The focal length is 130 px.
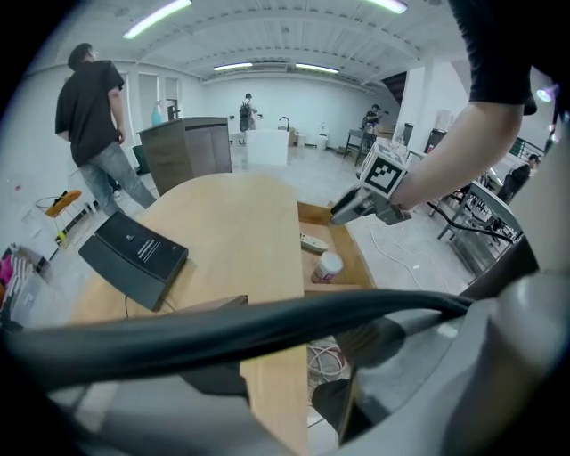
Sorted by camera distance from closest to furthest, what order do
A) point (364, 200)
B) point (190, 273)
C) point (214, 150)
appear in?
point (190, 273) → point (364, 200) → point (214, 150)

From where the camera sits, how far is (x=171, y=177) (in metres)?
0.824

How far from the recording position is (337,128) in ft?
13.186

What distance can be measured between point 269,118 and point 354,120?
3.020 metres

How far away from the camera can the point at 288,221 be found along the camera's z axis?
0.327 m

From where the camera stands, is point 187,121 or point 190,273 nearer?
point 190,273

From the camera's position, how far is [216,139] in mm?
1048

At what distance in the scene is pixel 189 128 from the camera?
0.655 m

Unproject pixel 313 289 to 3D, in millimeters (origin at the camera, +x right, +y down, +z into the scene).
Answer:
(52, 116, 247)

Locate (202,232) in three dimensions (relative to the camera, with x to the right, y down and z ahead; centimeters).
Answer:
(-19.1, 0.4, 27.5)

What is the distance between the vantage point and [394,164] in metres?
0.178

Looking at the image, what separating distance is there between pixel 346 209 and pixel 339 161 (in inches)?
138.09

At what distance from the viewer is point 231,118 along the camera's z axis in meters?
3.863

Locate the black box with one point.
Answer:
(133, 258)

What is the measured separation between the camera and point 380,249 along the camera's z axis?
2.973 ft

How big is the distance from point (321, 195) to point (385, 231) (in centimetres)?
76.3

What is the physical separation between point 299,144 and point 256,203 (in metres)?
5.049

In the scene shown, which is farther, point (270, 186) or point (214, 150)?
point (214, 150)
